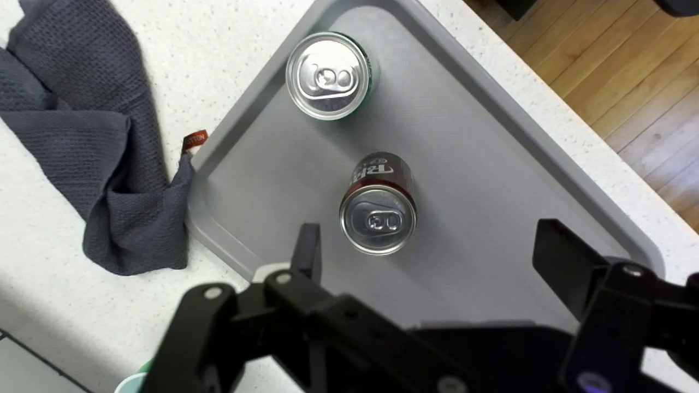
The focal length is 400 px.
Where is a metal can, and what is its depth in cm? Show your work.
Position in the image: (377, 206)
Opposite edges: (341, 203), (414, 203)
Size in pixels = 414 - 341 = 73 px
True size ≈ 5.2 cm
Depth = focal length * true size / size in pixels = 400 * 5.2 / 73 = 28.5 cm
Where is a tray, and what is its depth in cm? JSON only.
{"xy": [498, 179], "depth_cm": 37.0}
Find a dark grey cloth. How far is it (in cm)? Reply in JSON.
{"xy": [76, 100], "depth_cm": 37.7}
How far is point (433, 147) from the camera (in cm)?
36.7
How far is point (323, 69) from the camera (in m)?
0.255
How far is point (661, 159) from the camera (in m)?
1.143
